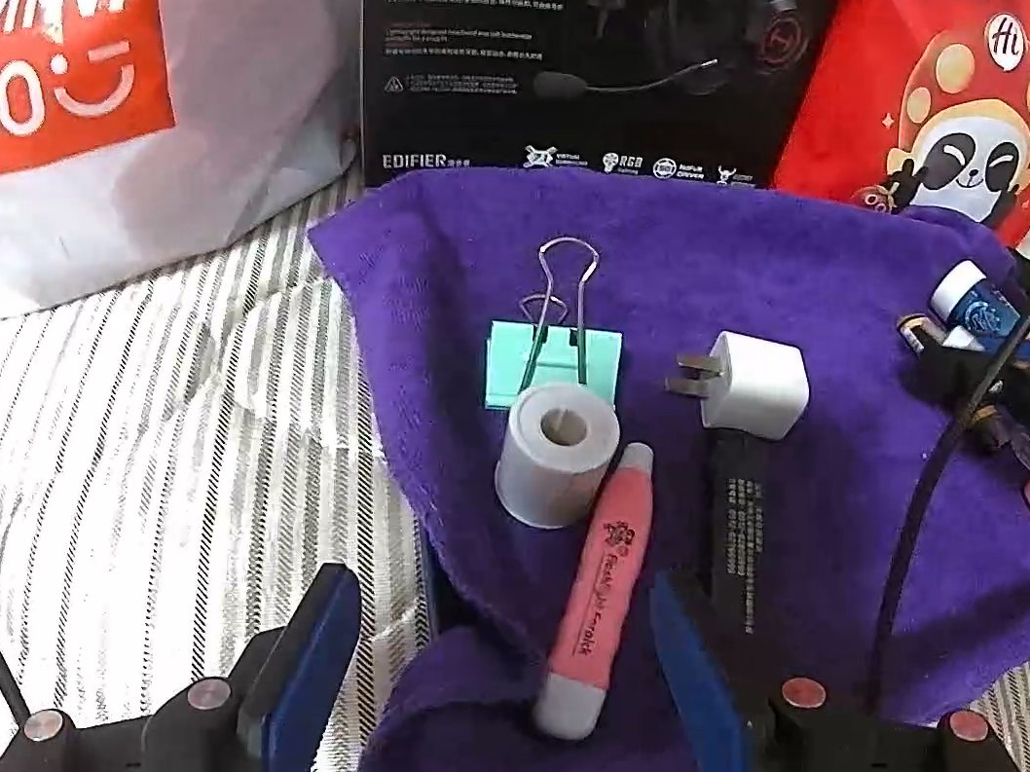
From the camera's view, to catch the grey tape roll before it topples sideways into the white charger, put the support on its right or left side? right
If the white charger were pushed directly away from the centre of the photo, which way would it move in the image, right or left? right
